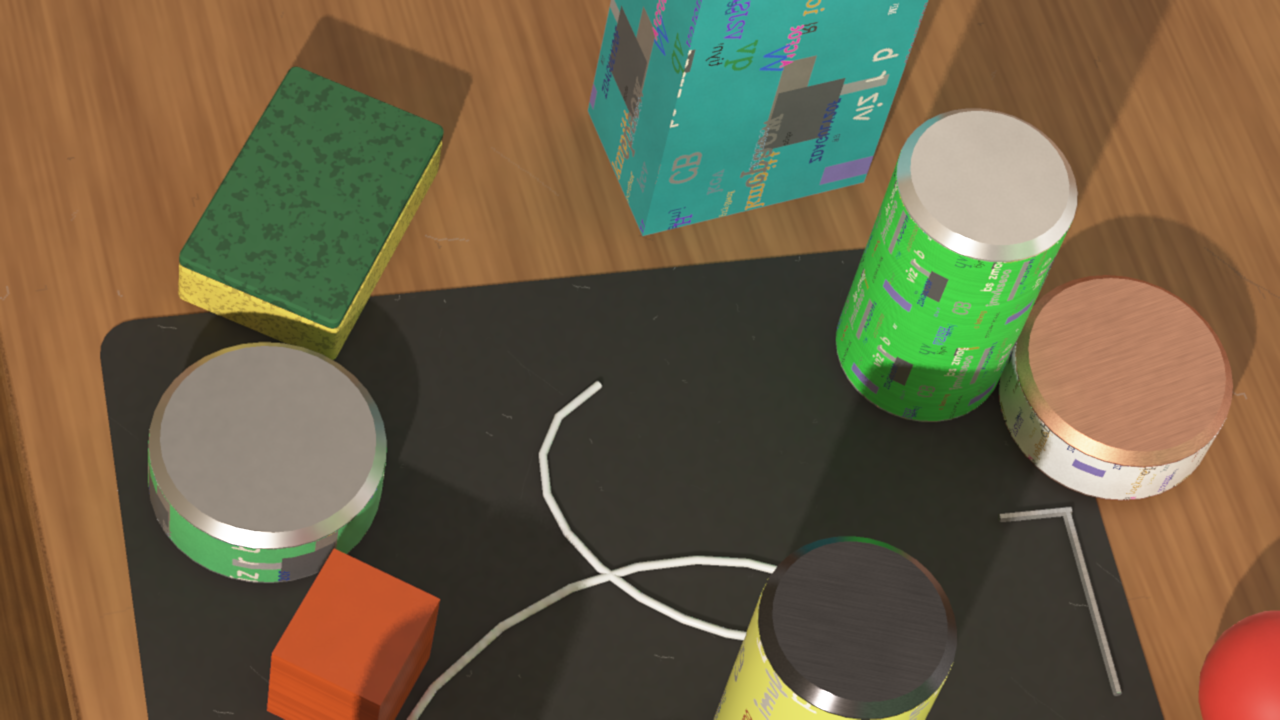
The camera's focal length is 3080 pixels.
Compute the depth of the hex key seen at (1084, 579) in camera coordinates. In cm, please. Round it. Number only. -> 116
At what distance from the camera does the sponge seen at (310, 212) appear, in cm? Round it. Number only. -> 116
Need the closer of the point at (898, 711) and the point at (270, 322) to the camera. -> point at (898, 711)
What's the camera's distance to the block seen at (352, 646), in cm? Round it. Number only. -> 105
Based on this photo, what's the distance between the sponge seen at (310, 212) and the hex key seen at (1084, 579), in cm? Round it. Number only. -> 32
Tell me if the can seen at (1115, 387) is beyond 60 cm from the camera. Answer yes or no. -> Yes
In this picture, how far from the camera is the point at (783, 45), in cm? Round it. Number only. -> 113
